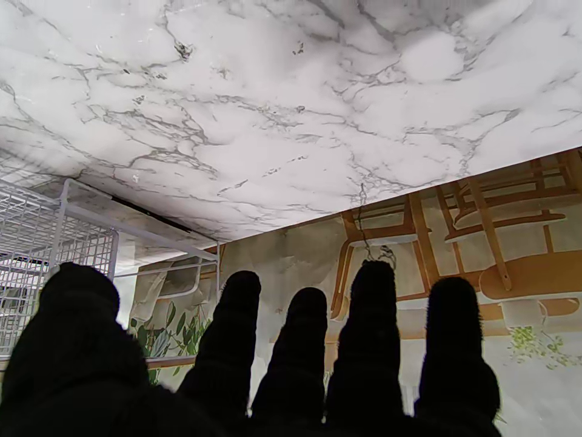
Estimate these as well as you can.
What distance separates pixel column 477, row 209 from the camera? Use mm.
547 mm.
What's the distance from my viewpoint to pixel column 105, row 54? Use mm.
186 mm.
Is pixel column 468, row 406 further away from the camera than pixel column 285, row 54?
No.
Compute the depth of pixel column 333, row 286 in camera coordinates. Use mm.
628 mm.
the depth at pixel column 270, row 246? Use mm.
759 mm.
How far would I have to move to get from pixel column 477, row 209 to pixel column 323, row 183 in a straight line? Use mm.
332 mm.
Tell me how far into the scene pixel column 323, row 183 sits, measured from the camera. Use mm.
352 mm.
